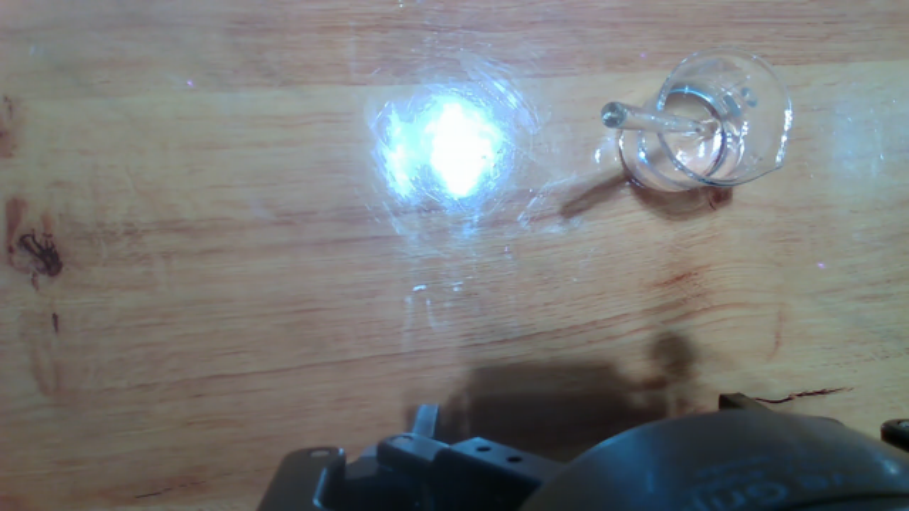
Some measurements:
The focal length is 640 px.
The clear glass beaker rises 7.0 cm from the table.
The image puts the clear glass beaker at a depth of 37.1 cm.
